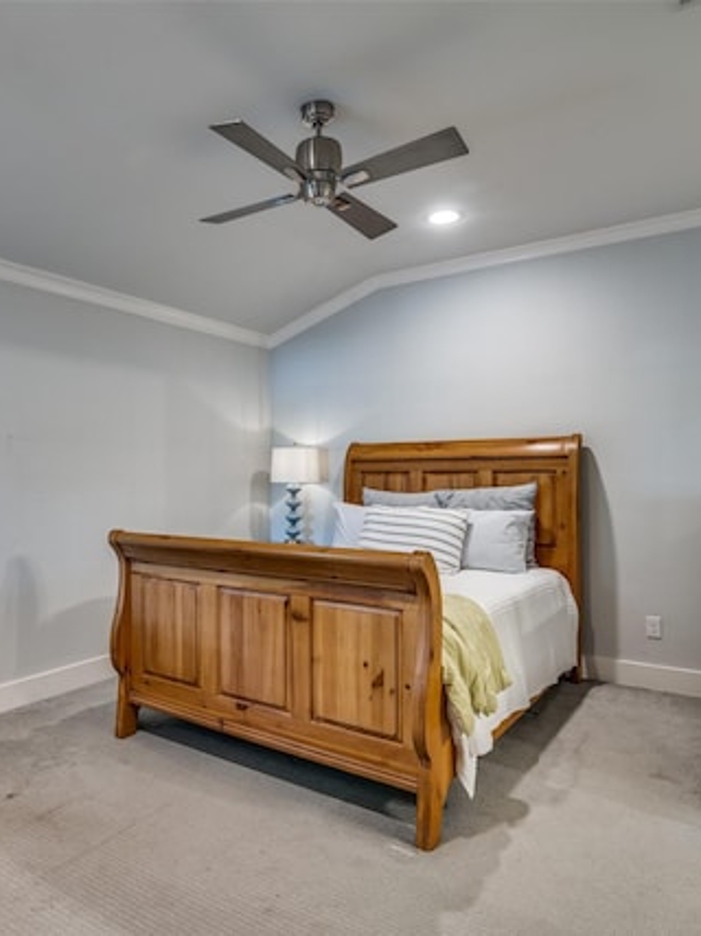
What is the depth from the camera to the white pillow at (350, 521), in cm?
413.3
